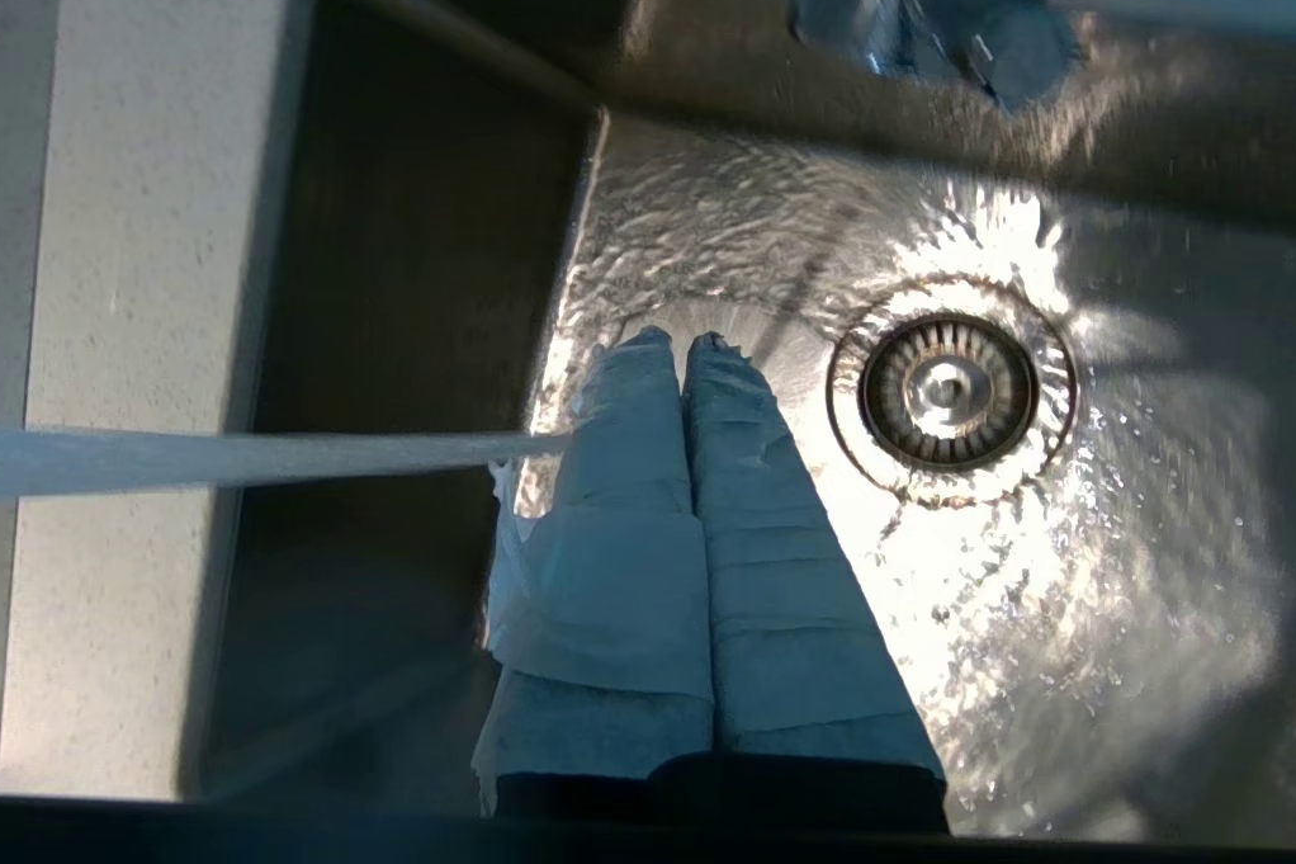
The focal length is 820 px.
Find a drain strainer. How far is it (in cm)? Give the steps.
Pixel: (950, 377)
Endpoints: (855, 462), (1048, 325)
Span in pixels = sqrt((1048 - 855)^2 + (462 - 325)^2) = 237 px
Real span ≈ 11.4 cm
Depth = focal length * real span / span in pixels = 820 * 11.4 / 237 = 39.4 cm
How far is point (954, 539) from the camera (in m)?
0.416
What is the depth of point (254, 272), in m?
0.344
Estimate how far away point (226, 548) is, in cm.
37.9
